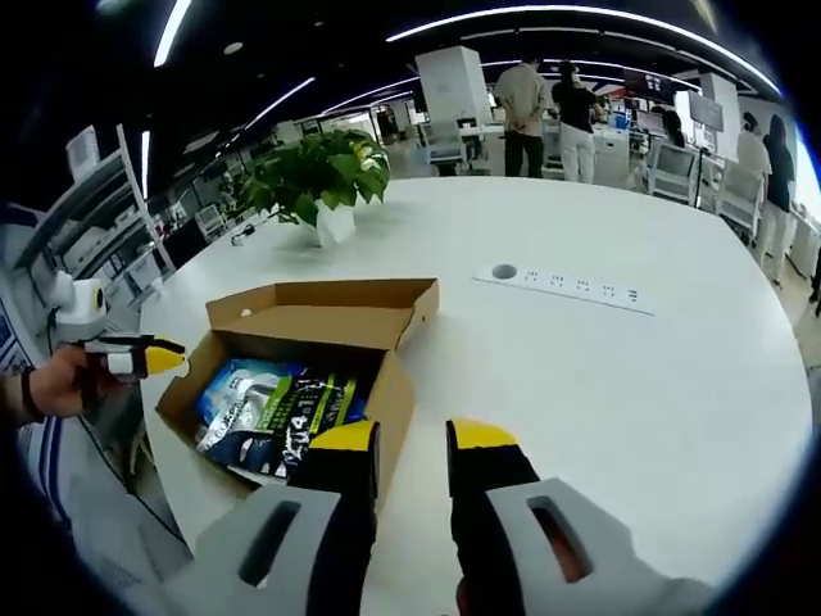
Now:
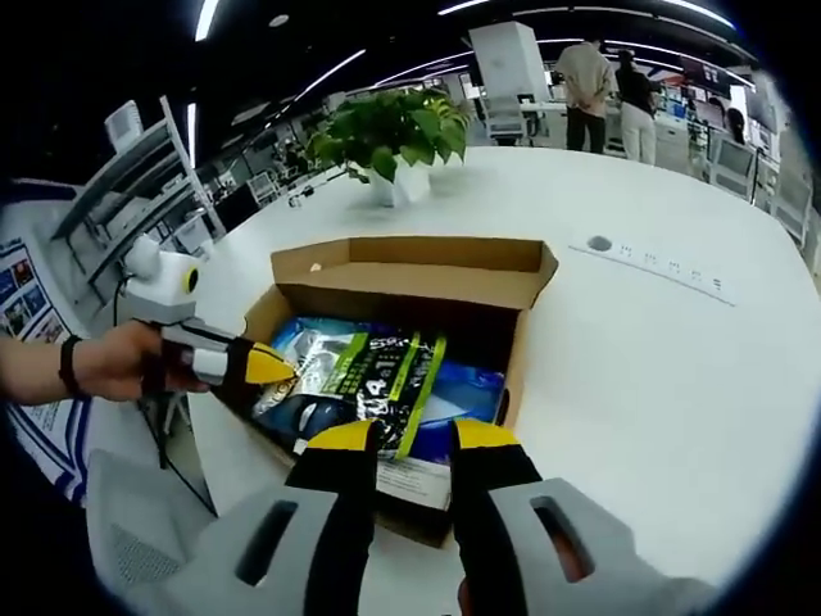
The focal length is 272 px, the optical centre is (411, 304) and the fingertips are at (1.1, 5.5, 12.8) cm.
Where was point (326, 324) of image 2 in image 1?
[253, 364]
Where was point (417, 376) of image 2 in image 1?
[332, 412]
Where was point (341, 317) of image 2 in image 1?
[266, 358]
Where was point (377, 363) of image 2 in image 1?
[300, 402]
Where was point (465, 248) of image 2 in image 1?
[371, 290]
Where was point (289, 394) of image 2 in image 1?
[229, 431]
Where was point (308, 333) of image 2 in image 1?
[239, 372]
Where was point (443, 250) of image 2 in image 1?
[353, 293]
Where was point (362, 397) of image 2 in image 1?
[289, 430]
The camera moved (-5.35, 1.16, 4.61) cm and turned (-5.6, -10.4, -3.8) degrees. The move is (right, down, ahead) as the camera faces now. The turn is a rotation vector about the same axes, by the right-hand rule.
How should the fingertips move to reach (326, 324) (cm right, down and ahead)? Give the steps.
In image 1: (253, 364)
Lens distortion: too large to triangulate
Depth ~ 29.6 cm
Right of the camera ~ -9.7 cm
Down from the camera ~ 2.2 cm
Offset = (right, down, depth) - fingertips = (-9.7, 2.2, 29.6) - (1.1, 5.5, 12.8) = (-10.8, -3.3, 16.8) cm
Is that point where the fingertips would close? no
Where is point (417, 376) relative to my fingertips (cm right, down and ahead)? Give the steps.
In image 1: (332, 412)
Lens distortion: too large to triangulate
Depth ~ 19.0 cm
Right of the camera ~ 0.4 cm
Down from the camera ~ 5.2 cm
Offset = (right, down, depth) - fingertips = (0.4, 5.2, 19.0) - (1.1, 5.5, 12.8) = (-0.7, -0.3, 6.2) cm
Is that point where the fingertips would close? no
